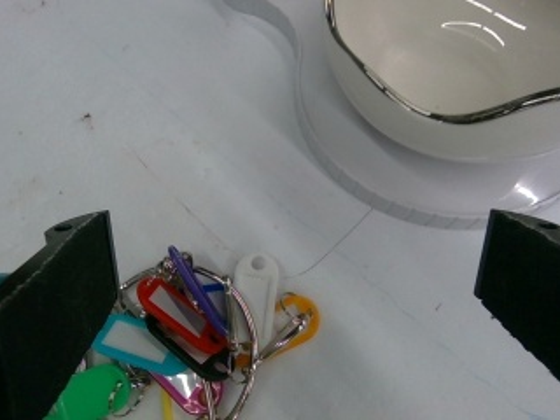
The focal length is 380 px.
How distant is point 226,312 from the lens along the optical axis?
180 mm

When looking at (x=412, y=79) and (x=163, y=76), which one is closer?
(x=412, y=79)

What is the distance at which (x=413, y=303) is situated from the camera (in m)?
0.187

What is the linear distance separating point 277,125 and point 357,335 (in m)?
0.123

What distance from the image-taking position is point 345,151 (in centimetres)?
20.2

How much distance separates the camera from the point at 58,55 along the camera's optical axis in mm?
249

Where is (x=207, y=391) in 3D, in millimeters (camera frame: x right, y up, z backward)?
(-32, -80, -166)

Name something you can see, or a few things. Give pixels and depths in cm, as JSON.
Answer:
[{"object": "key tags", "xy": [191, 342], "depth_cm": 16.2}]

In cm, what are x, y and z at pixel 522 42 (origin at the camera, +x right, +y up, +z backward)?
(12.3, 8.6, -20.1)

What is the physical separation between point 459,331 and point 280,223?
9.9cm

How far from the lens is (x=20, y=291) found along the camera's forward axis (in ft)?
0.190

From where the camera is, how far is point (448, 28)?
8.45 inches

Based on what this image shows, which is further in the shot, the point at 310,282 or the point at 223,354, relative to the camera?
the point at 310,282

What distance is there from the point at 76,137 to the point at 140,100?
1.80 inches

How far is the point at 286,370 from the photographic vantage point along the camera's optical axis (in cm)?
17.7

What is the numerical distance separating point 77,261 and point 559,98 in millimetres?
144

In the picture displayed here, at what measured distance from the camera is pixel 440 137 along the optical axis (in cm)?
14.8

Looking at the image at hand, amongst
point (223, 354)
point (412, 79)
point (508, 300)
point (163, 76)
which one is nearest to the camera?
point (508, 300)
